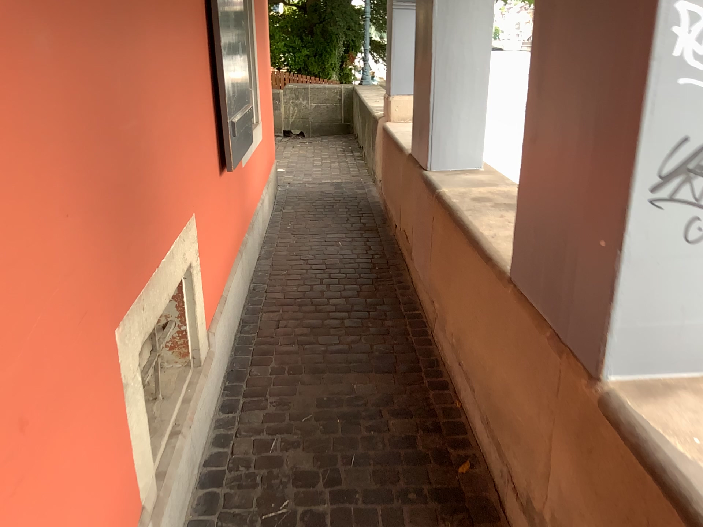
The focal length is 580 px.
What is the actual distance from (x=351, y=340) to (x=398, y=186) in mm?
1606

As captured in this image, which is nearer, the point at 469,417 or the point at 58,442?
the point at 58,442

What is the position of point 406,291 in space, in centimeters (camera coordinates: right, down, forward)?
(36, 16, 346)

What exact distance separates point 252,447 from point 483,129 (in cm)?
212

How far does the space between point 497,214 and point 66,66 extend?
172 centimetres

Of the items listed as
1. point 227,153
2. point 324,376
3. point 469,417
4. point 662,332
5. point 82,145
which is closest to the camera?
point 82,145

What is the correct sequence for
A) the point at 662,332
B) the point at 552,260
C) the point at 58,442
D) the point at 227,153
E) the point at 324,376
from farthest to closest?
1. the point at 227,153
2. the point at 324,376
3. the point at 552,260
4. the point at 662,332
5. the point at 58,442

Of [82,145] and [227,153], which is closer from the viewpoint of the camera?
[82,145]

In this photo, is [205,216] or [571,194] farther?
[205,216]

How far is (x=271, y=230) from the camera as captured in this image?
4.60 metres

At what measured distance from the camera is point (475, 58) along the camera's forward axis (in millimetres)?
3049

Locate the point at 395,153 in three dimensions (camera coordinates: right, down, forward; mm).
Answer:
(369, -815, 4324)

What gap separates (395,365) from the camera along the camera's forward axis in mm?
2660

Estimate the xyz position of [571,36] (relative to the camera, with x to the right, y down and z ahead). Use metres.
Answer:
(0.49, -0.50, 1.27)

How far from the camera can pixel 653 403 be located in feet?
3.78

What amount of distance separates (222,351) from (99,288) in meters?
1.41

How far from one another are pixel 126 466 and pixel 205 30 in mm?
1836

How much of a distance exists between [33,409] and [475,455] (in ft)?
5.18

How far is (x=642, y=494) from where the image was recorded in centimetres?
104

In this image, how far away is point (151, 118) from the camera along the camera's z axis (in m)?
1.61

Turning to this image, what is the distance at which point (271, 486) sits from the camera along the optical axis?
76.5 inches

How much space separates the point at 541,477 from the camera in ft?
5.01

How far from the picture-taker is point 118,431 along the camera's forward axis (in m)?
1.30
